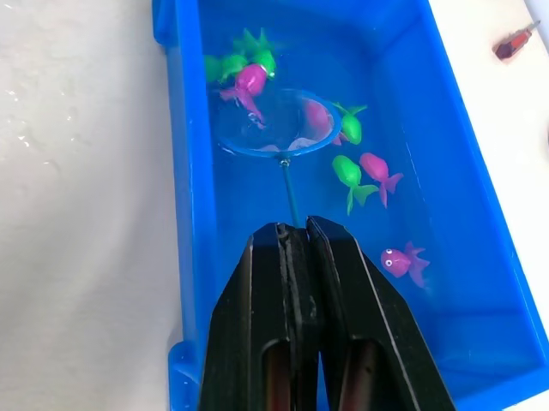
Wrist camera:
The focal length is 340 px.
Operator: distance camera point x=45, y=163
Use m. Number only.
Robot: 0.167
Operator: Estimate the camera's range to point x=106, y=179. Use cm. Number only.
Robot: 17.7
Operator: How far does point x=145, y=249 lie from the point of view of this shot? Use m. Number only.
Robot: 0.173
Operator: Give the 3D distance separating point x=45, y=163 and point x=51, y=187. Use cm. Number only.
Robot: 1.4
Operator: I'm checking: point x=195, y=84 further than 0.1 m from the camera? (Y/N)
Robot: Y
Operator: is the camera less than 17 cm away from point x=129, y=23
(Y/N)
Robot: N
